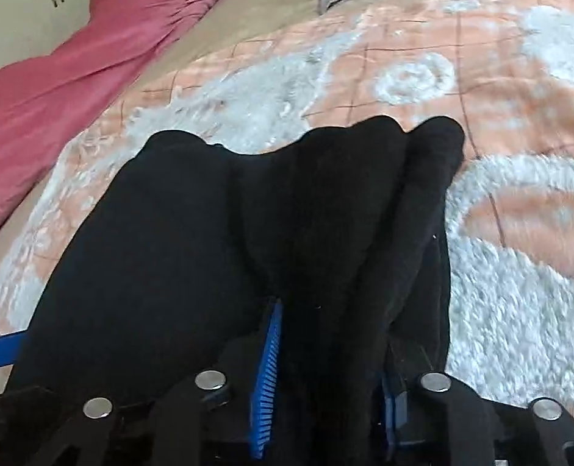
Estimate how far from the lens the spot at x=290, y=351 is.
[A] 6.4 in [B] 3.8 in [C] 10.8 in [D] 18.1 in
[B]
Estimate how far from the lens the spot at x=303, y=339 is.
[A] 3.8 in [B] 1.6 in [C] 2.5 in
[A]
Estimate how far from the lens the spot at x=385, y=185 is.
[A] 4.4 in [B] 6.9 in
[A]
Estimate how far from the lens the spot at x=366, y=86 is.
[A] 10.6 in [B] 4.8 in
[A]
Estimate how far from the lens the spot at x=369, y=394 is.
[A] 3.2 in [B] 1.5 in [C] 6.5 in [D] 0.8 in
[A]
